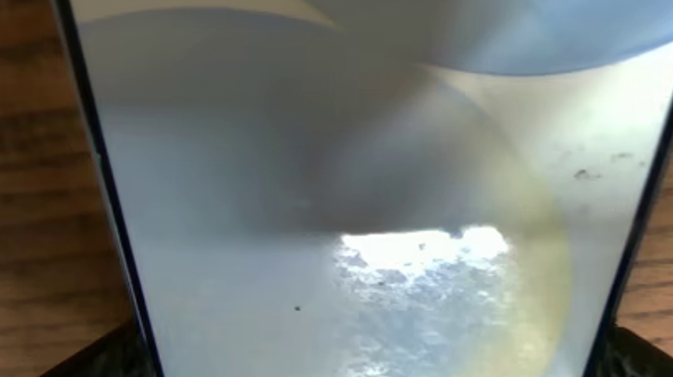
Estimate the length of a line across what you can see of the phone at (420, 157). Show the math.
True span ≈ 7.6 cm
Opposite edges: (95, 157), (665, 157)
Span in pixels = 665 - 95 = 570 px
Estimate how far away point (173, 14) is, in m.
0.061
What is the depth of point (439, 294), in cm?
8.2
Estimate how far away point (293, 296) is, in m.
0.081
